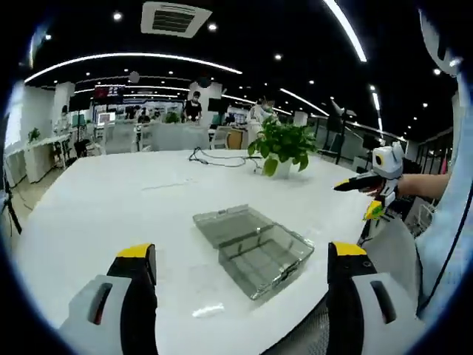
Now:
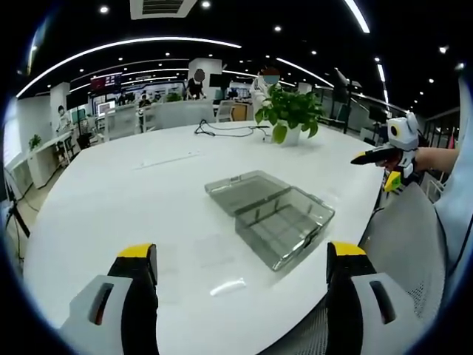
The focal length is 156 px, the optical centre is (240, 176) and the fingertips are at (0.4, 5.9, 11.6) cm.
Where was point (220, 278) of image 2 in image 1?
[203, 302]
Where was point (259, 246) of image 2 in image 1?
[238, 278]
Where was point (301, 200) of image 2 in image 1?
[283, 237]
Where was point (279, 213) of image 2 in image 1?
[262, 247]
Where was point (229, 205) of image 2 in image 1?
[215, 238]
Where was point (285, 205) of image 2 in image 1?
[268, 240]
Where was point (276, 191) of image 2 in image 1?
[259, 227]
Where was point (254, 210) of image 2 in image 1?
[237, 244]
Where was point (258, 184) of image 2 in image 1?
[243, 218]
